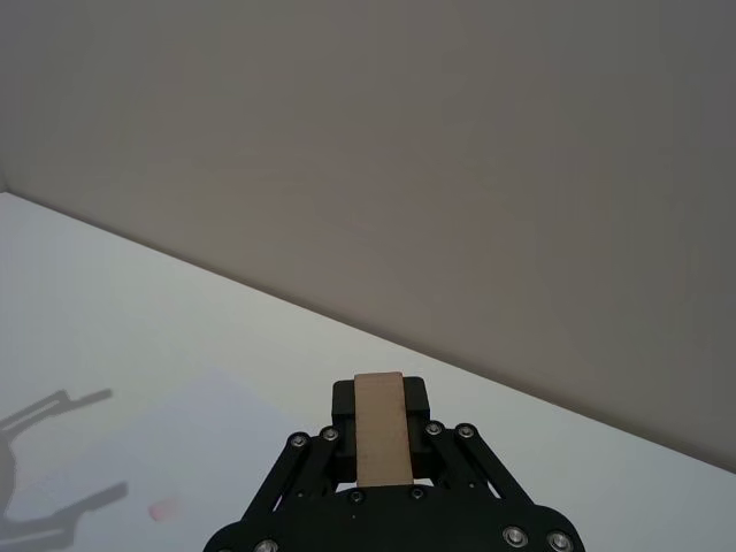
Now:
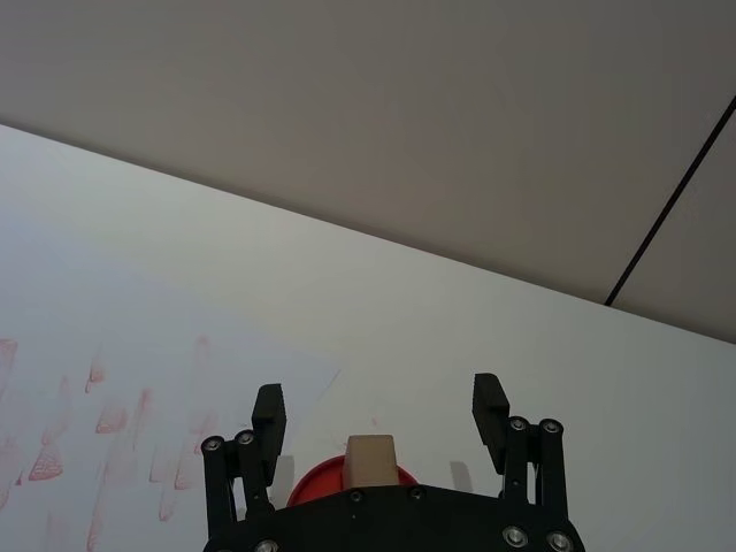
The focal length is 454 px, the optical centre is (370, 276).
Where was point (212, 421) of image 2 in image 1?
out of view
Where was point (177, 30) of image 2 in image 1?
[381, 206]
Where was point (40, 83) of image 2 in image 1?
[248, 242]
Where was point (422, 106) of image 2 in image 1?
[652, 294]
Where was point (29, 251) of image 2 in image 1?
[246, 440]
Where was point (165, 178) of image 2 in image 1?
[356, 342]
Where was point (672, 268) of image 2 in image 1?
out of view
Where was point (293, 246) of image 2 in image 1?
[496, 438]
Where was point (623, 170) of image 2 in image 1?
out of view
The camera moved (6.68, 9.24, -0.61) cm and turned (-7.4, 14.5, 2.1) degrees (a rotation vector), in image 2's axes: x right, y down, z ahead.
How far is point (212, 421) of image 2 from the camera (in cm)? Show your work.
Match in image 1: out of view, so can't triangulate
Depth ≈ 22.7 cm
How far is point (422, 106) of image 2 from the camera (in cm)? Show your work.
Match in image 1: (652, 294)
Lens distortion: small
Without the rotation = (652, 294) rotated by (7.4, -14.5, -2.1) degrees = (512, 229)
Parallax in y = 229 - 106 = 123 px
Pixels from centre = 229 - 276 = -47 px
Depth = (focal length · move down - pixels from centre · move ahead) / parallax = (454 · 9.24 - (-47) · (-0.61)) / 123 = (4194.96 - 28.67) / 123 = 4166.29 / 123 = 33.9 cm
